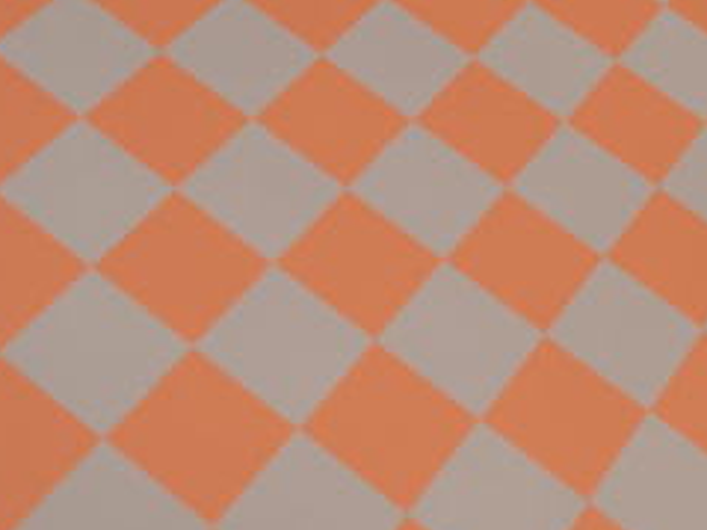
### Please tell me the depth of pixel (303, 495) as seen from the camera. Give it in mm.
Approx. 191 millimeters

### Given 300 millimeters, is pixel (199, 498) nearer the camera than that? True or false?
True

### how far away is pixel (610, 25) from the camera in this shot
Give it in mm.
Approx. 264 millimeters

